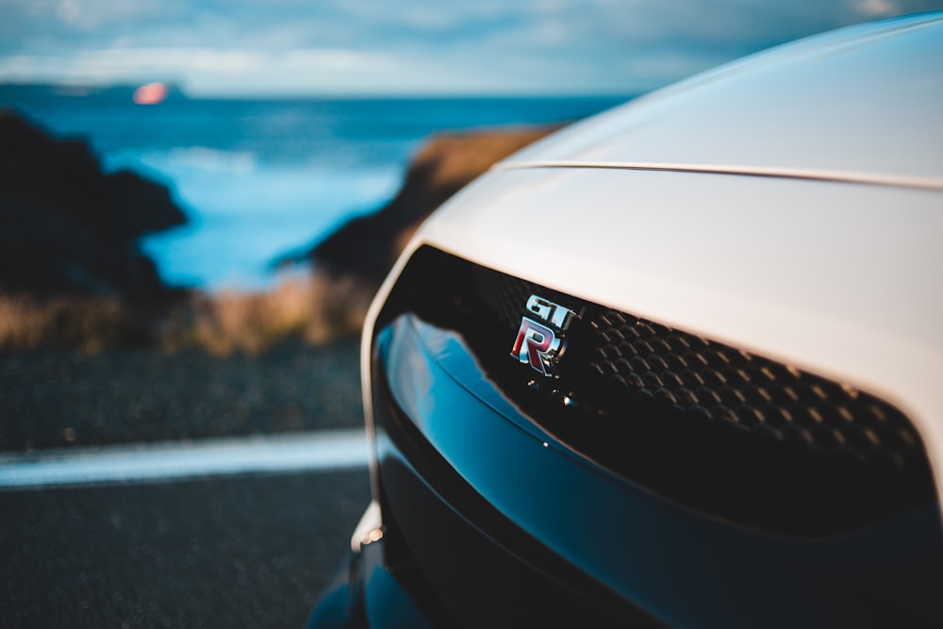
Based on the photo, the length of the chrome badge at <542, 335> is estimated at 8.6 centimeters.
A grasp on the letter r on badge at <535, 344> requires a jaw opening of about 7.6 centimeters.
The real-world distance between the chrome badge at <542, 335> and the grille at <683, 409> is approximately 18.9 centimeters.
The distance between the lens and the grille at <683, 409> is 75.9 centimeters.
